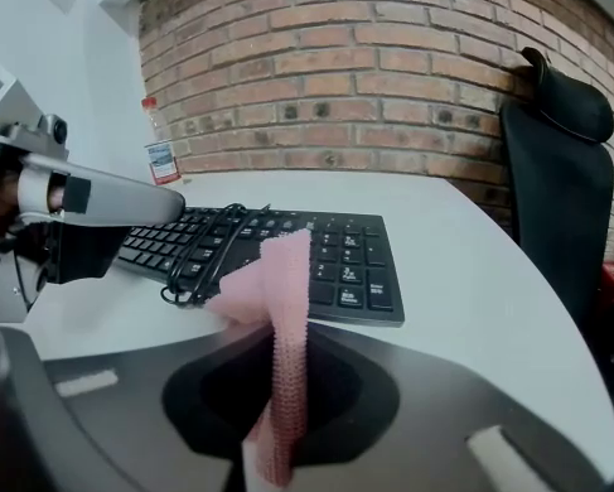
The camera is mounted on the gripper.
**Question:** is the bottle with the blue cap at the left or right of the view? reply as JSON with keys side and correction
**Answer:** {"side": "left", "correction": "the bottle's cap is red, not blue"}

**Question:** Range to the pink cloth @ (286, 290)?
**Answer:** 92 mm.

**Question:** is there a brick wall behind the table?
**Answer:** Yes, there's a brick wall behind it.

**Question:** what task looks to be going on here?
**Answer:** wiping a keyboard with a cloth

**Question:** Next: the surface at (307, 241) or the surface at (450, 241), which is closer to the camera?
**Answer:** The surface at (307, 241).

